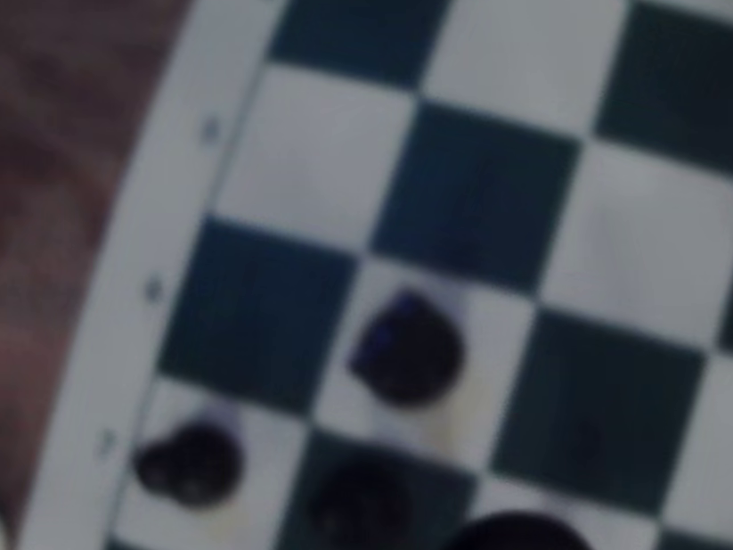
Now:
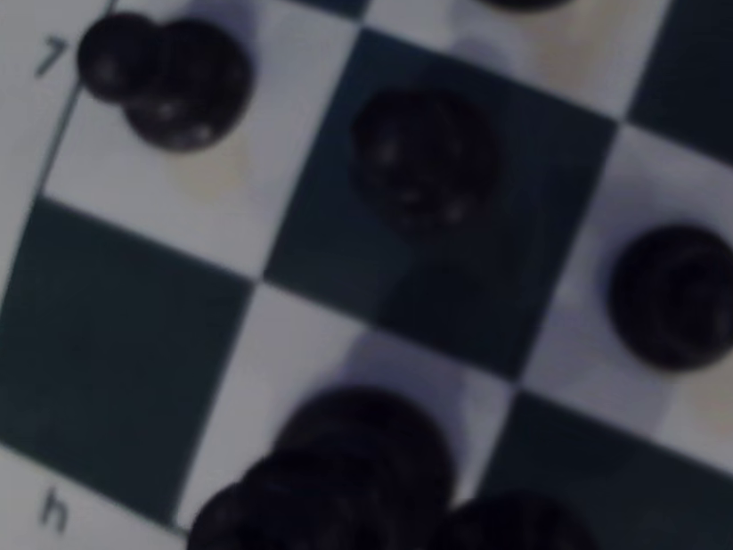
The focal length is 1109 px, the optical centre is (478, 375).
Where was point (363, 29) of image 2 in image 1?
[314, 430]
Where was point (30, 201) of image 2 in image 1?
[104, 540]
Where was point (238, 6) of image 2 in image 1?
[230, 413]
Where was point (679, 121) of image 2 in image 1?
[518, 467]
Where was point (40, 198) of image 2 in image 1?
[111, 539]
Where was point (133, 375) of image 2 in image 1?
out of view
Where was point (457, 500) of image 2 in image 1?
out of view
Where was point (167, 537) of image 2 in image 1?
out of view
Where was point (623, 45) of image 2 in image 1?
[478, 421]
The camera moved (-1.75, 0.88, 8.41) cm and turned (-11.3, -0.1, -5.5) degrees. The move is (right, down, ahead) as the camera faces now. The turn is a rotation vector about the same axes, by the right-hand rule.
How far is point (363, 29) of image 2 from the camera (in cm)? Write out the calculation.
In image 1: (314, 430)
Lens distortion: too large to triangulate
Depth ≈ 14.3 cm
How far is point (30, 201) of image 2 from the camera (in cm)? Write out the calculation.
In image 1: (104, 540)
Lens distortion: too large to triangulate
Depth ≈ 14.9 cm
